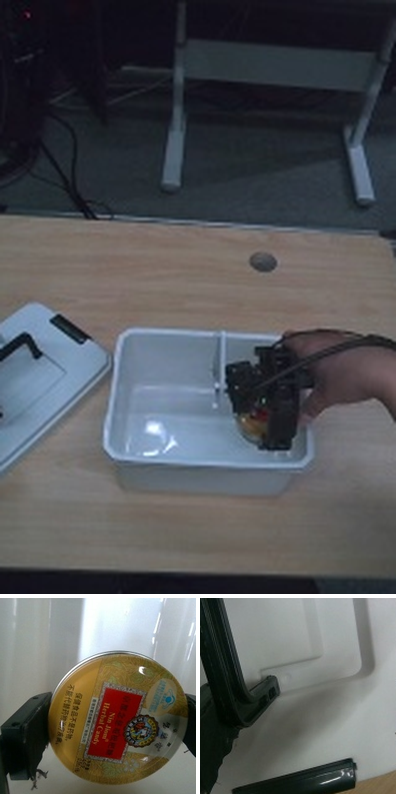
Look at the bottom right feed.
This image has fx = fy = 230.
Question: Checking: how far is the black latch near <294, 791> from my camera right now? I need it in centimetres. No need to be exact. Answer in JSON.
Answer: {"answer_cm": 13}

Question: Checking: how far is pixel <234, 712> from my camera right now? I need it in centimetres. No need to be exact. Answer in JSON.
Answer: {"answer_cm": 7}

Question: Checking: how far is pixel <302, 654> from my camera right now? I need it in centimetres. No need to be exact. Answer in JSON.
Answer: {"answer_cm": 12}

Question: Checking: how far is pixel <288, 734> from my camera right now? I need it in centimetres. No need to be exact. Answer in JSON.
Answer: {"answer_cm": 13}

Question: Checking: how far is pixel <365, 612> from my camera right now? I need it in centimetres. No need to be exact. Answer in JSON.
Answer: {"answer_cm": 12}

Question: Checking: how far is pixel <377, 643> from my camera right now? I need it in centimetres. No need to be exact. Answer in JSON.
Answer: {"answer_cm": 12}

